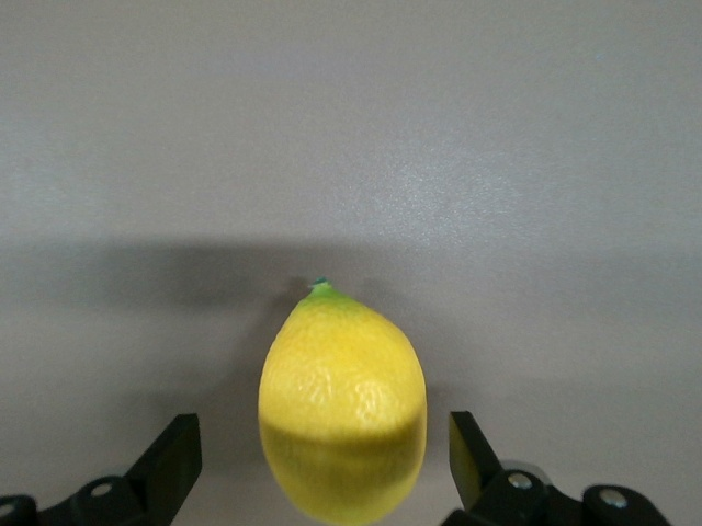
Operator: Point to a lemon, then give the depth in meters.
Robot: x=341, y=400, 0.132 m
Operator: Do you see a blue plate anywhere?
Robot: No.
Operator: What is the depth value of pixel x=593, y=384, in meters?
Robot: 0.188 m.
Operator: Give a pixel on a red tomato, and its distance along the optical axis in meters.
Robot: This image doesn't seem to have a red tomato in it.
